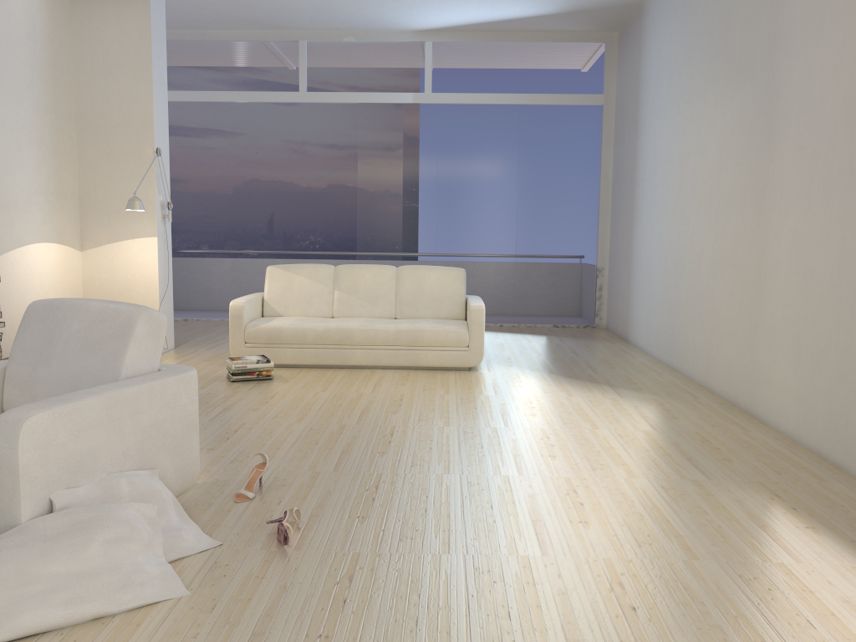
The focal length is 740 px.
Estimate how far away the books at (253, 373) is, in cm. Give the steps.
Opposite edges: (230, 374), (271, 372)
True size ~ 32.5 cm
Size in pixels = sqrt((271 - 230)**2 + (374 - 372)**2) = 41 px
Depth = focal length * true size / size in pixels = 740 * 32.5 / 41 = 586.6 cm
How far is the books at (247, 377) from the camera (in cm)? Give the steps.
Opposite edges: (227, 377), (272, 375)
True size ~ 35.9 cm
Size in pixels = sqrt((272 - 227)**2 + (377 - 375)**2) = 45 px
Depth = focal length * true size / size in pixels = 740 * 35.9 / 45 = 590.4 cm
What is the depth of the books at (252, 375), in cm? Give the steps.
Opposite edges: (227, 376), (271, 375)
True size ~ 35.0 cm
Size in pixels = sqrt((271 - 227)**2 + (376 - 375)**2) = 44 px
Depth = focal length * true size / size in pixels = 740 * 35.0 / 44 = 588.6 cm
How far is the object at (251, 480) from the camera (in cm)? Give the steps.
Opposite edges: (262, 452), (244, 501)
True size ~ 23.1 cm
Size in pixels = sqrt((262 - 244)**2 + (501 - 452)**2) = 52 px
Depth = focal length * true size / size in pixels = 740 * 23.1 / 52 = 328.7 cm
